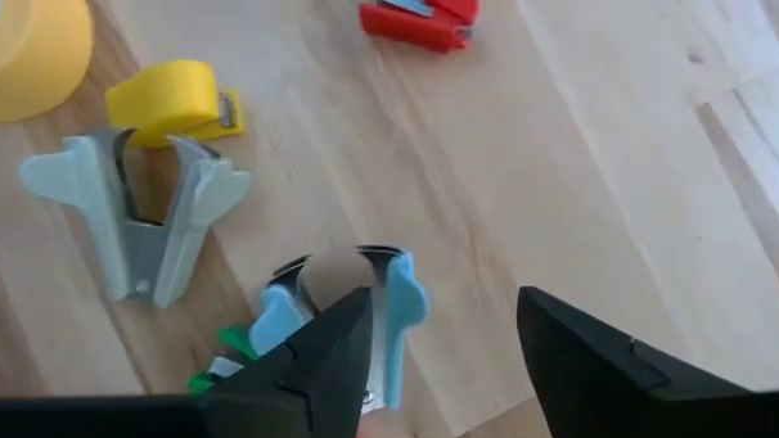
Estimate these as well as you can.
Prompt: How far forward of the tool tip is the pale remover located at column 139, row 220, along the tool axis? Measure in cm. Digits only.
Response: 3

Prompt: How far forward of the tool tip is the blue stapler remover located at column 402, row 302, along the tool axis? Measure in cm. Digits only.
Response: 2

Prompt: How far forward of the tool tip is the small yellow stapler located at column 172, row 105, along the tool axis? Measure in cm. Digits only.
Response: 3

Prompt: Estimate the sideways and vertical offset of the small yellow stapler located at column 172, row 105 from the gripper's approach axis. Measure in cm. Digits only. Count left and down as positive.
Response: [8, -5]

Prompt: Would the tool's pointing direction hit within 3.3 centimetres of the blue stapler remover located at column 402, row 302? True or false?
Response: True

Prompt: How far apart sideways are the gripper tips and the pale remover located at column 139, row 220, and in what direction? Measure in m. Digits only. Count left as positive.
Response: 0.10

